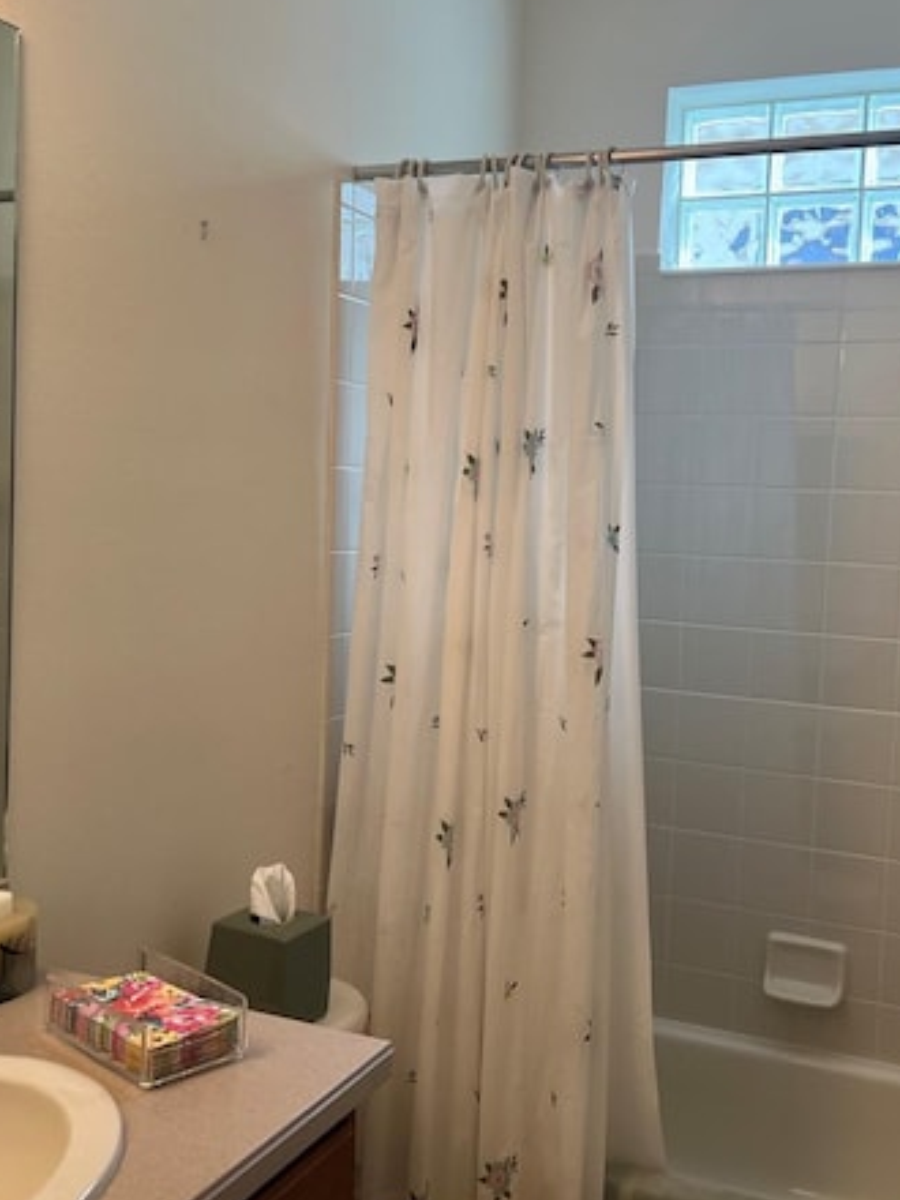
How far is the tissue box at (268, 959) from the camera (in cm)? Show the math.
Endpoints: (205, 966), (331, 966)
Physical size ≈ 18.4 cm
Apparent size = 331 - 205 = 126 px
Focal length ≈ 1270 px
Distance = focal length * physical size / apparent size = 1270 * 18.4 / 126 = 185.5 cm
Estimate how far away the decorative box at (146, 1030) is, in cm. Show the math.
Endpoints: (62, 1041), (242, 996)
Physical size ≈ 20.1 cm
Apparent size = sqrt((242 - 62)^2 + (1041 - 996)^2) = 186 px
Distance = focal length * physical size / apparent size = 1270 * 20.1 / 186 = 137.2 cm
